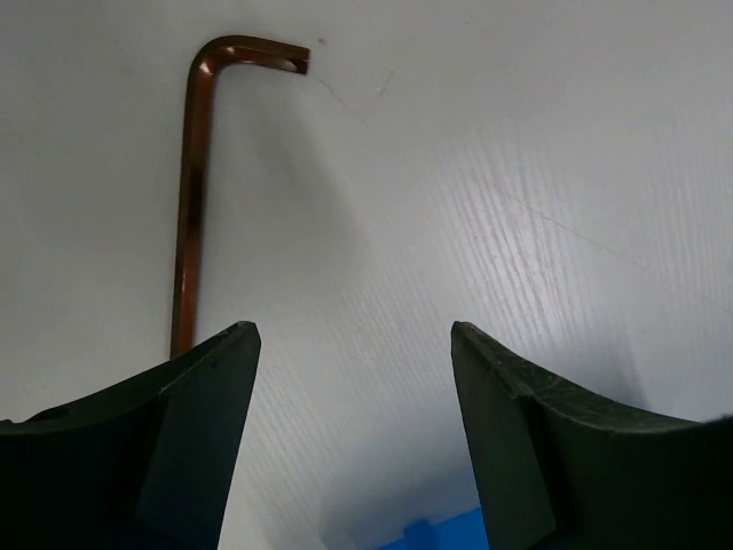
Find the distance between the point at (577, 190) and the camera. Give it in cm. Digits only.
21.1
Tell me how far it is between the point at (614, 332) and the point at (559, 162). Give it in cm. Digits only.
9.7
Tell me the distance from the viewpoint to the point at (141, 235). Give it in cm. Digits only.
20.5
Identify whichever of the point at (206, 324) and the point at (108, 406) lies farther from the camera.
point at (206, 324)
